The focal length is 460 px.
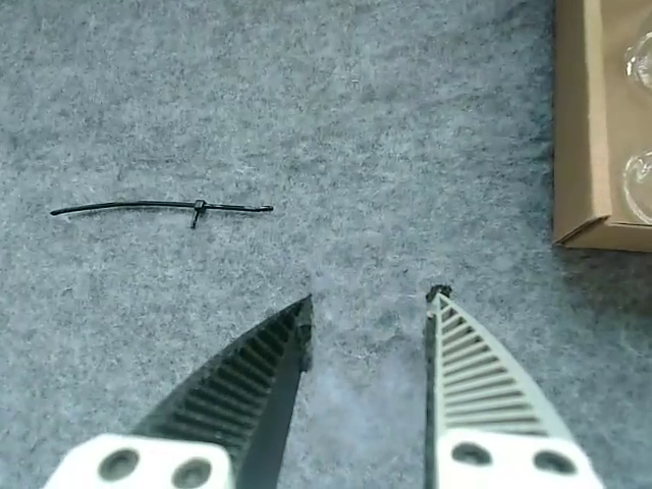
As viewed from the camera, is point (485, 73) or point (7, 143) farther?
point (7, 143)

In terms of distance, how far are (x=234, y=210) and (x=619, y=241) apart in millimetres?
151

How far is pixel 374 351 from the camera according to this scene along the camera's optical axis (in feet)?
0.606

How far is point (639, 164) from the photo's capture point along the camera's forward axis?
0.179m

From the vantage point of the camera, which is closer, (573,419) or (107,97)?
(573,419)

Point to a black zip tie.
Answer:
(200,206)

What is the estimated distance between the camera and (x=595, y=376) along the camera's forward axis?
0.556 ft

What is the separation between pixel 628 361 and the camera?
0.553 ft

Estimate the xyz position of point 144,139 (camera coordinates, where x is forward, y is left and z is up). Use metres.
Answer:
(0.224, 0.088, 0.051)

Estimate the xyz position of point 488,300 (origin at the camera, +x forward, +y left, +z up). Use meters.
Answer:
(0.181, -0.064, -0.022)

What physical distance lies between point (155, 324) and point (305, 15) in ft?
0.525

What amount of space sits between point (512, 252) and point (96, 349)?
7.26 inches

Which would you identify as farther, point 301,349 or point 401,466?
point 401,466

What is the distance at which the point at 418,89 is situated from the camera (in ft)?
0.667

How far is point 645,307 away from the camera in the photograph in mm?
171

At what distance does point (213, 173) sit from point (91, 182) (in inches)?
2.49

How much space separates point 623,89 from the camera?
0.186 m

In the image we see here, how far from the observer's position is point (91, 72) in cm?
23.8

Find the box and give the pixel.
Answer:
[596,122]
